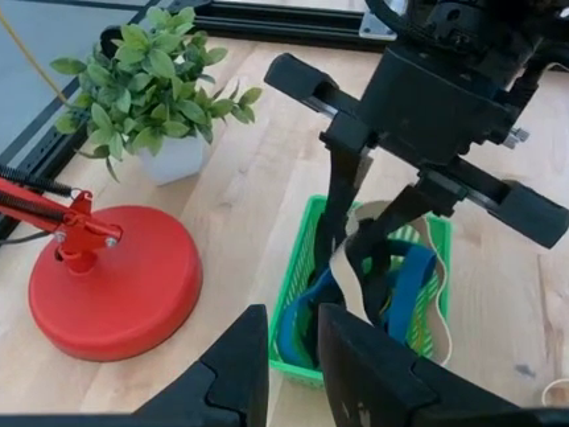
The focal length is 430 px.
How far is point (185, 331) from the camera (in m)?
0.35
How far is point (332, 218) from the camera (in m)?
0.27
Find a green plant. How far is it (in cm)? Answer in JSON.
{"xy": [145, 99], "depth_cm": 34.3}
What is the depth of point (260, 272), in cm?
38.0
